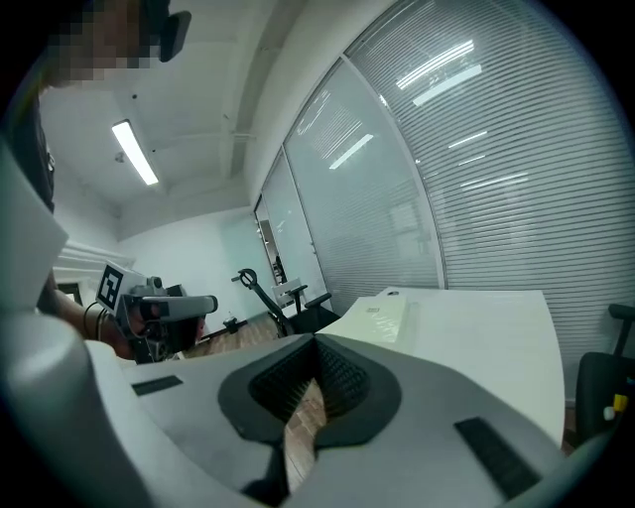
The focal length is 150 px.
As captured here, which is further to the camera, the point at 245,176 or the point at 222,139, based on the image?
the point at 245,176

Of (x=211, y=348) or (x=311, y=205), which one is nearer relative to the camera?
(x=311, y=205)

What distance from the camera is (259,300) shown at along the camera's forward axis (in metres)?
2.957

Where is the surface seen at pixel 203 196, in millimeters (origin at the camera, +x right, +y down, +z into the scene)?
(-2477, -1304, 2604)

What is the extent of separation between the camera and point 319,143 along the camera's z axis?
3.205ft

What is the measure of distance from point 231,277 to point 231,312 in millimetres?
700

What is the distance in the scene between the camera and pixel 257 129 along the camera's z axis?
5.672 feet

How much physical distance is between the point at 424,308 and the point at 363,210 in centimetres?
63.4

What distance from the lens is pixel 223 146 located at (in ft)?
6.737

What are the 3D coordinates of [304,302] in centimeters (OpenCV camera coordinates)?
(-19.3, 54.8, 180.1)

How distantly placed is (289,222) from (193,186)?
272.2cm

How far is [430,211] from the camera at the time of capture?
571 millimetres

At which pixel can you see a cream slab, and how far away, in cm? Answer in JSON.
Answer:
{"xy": [382, 317], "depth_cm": 53.6}

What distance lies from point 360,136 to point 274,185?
55.27 inches

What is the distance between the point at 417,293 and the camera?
64.2 cm

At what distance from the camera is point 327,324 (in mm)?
1253

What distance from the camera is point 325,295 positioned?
1170mm
